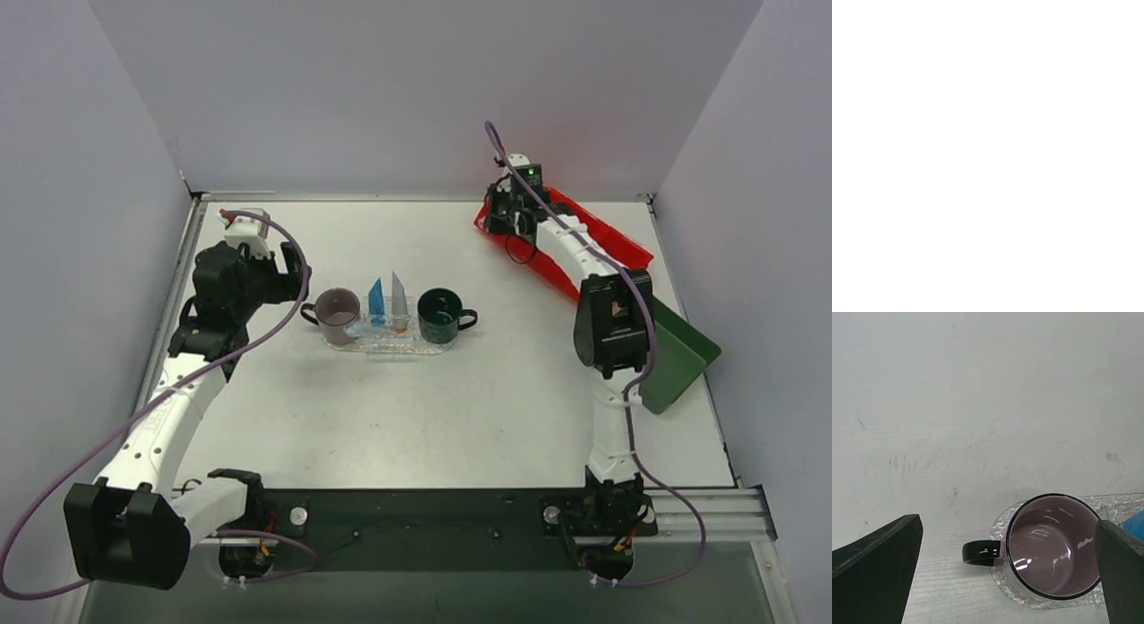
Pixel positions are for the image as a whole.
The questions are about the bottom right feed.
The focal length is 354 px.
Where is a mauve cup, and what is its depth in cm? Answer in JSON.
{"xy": [1053, 549], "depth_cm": 36.9}
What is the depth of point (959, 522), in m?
0.375
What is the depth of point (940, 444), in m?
0.402
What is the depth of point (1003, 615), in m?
0.350
